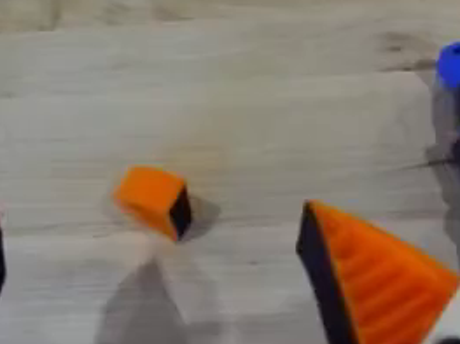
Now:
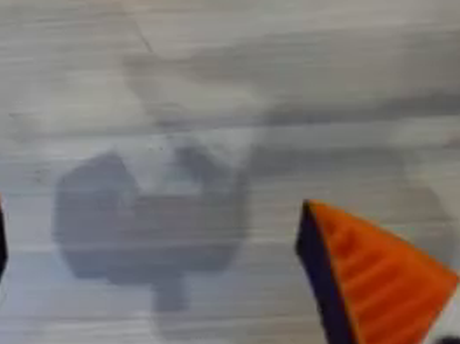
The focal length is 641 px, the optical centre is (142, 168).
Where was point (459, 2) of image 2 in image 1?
hidden
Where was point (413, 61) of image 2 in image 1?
hidden
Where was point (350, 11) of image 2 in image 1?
hidden
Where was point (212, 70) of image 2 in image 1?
[231, 334]
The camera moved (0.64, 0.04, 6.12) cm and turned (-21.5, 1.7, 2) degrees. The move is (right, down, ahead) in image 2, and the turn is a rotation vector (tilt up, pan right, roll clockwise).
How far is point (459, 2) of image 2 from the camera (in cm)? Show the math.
Match in image 1: hidden, so can't triangulate
Estimated depth ≈ 29.2 cm
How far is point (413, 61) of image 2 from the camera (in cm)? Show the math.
Match in image 1: hidden, so can't triangulate
Estimated depth ≈ 29.7 cm
